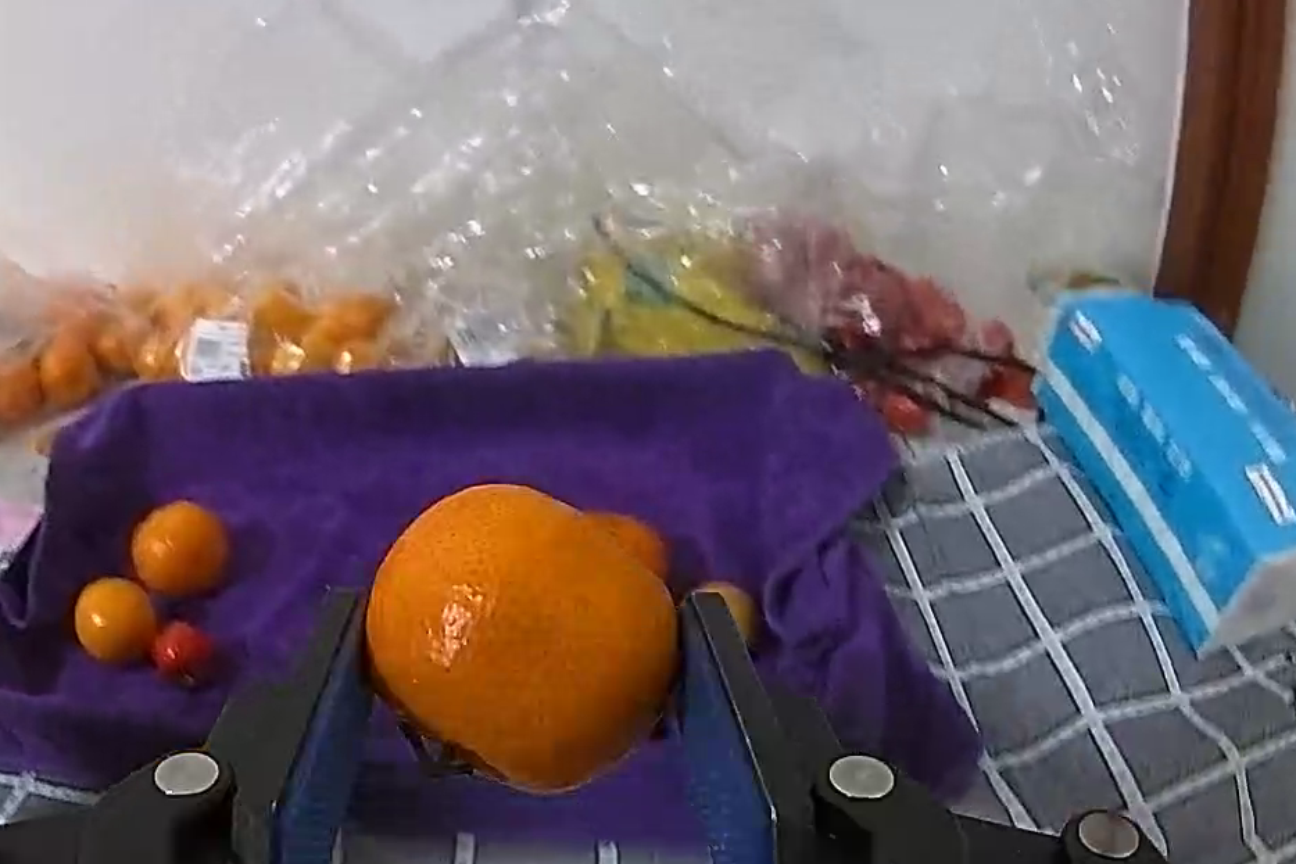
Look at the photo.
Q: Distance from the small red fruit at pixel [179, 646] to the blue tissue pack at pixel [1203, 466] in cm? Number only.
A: 37.7
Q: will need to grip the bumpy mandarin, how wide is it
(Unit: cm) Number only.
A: 4.0
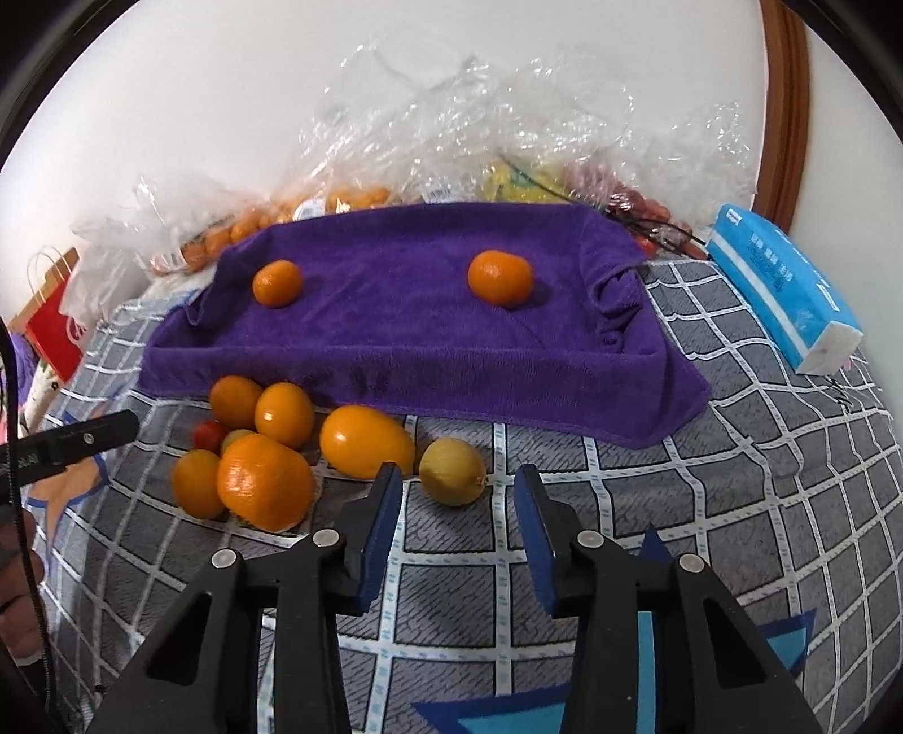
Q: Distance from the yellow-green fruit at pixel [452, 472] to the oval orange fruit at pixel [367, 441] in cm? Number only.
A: 3.7
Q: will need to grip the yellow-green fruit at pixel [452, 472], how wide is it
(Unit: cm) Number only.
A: 2.7
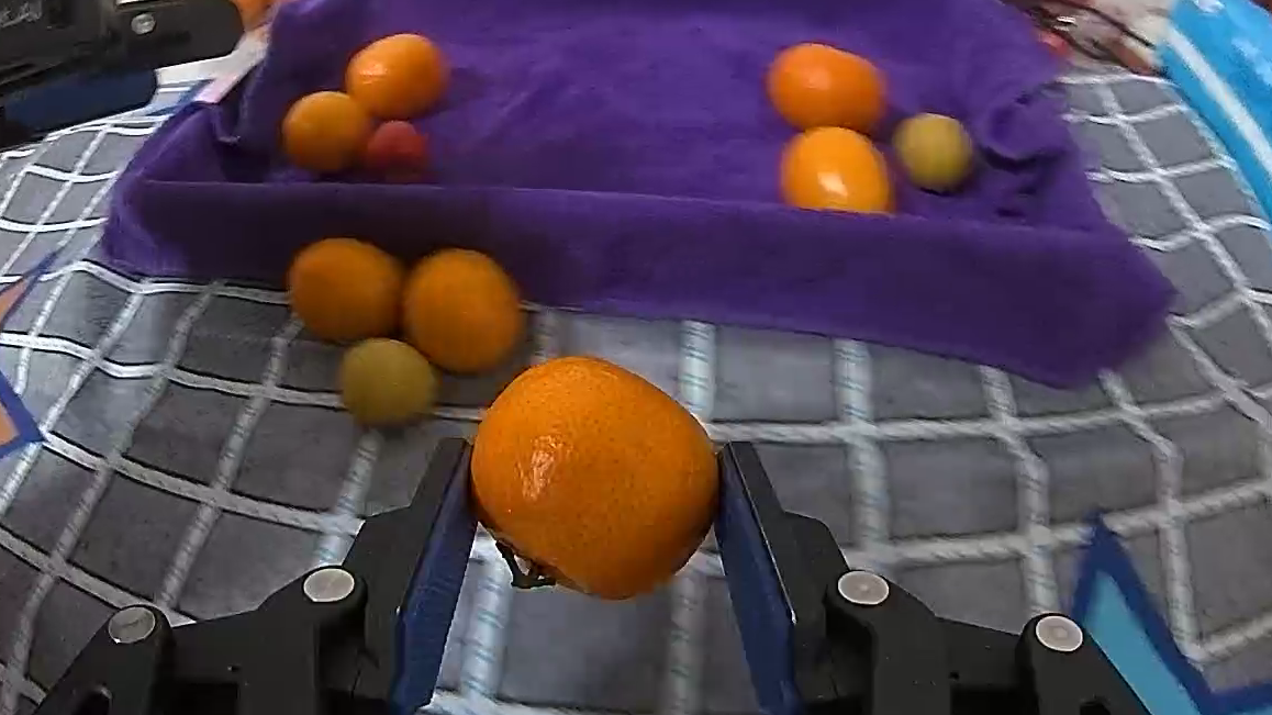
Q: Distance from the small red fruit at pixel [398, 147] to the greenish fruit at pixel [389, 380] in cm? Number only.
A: 10.0
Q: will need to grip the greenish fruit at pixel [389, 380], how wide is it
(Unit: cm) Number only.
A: 2.8
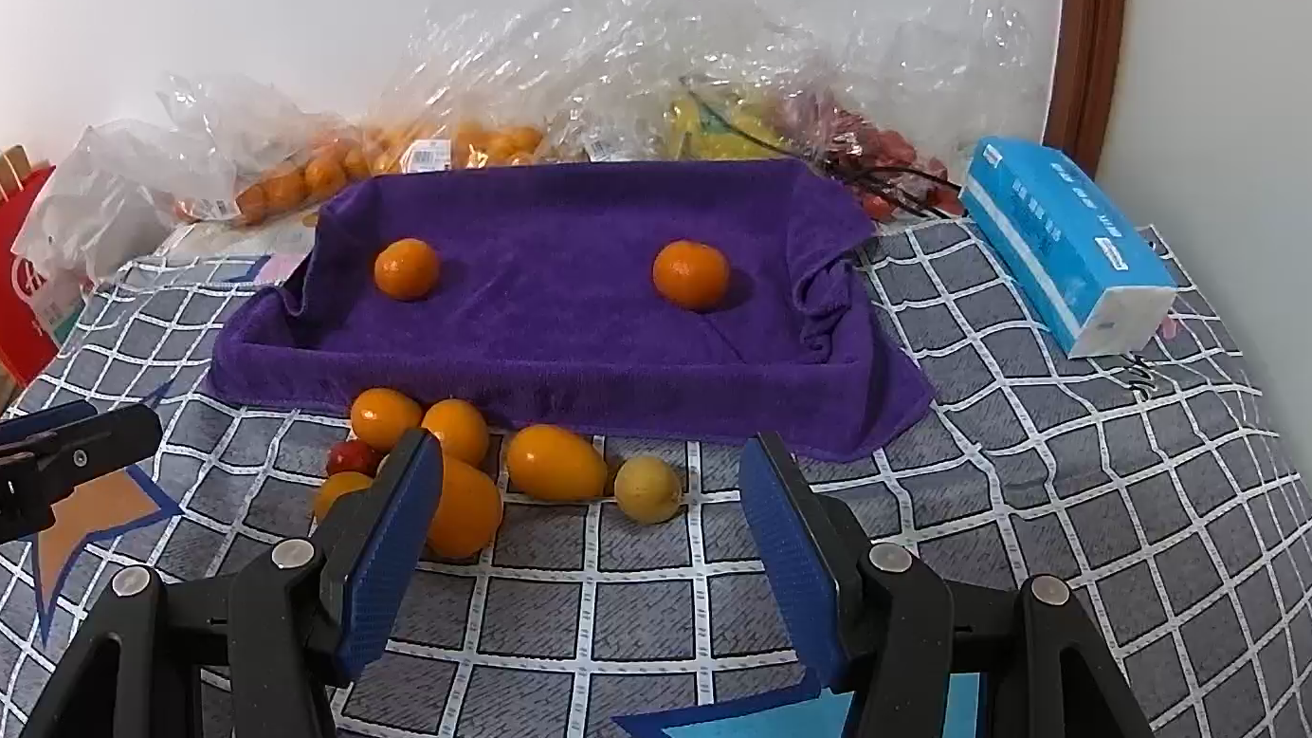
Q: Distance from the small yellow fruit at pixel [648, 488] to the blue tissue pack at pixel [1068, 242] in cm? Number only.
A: 26.5
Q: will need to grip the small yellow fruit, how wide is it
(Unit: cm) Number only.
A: 2.8
